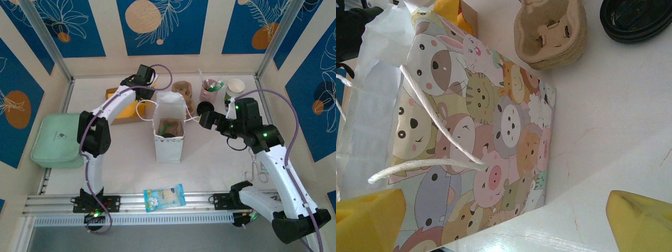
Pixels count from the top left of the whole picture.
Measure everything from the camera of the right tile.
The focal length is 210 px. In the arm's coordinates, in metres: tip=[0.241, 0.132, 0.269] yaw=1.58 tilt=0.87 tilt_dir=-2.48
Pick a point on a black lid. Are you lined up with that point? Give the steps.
Black lid: pixel (636, 17)
Spot straight below the gripper: (609, 177)
Error right in the picture ≈ 0.058 m
Error up in the picture ≈ 0.215 m
Picture right, in the arm's axes = (cos(yaw), sin(yaw)) = (cos(1.58), sin(1.58)) = (-0.009, 1.000)
Picture up, in the arm's axes = (-sin(yaw), cos(yaw)) = (-1.000, -0.009)
Move = error right × picture right + error up × picture up = 0.058 × (-0.009, 1.000) + 0.215 × (-1.000, -0.009) = (-0.216, 0.056) m
Goal = tip + move = (0.241, 0.132) + (-0.216, 0.056) = (0.025, 0.188) m
Distance to move = √((-0.216)² + 0.056²) = 0.223 m
Lined up (within 0.02 m)? 0.223 ≥ 0.02, so no
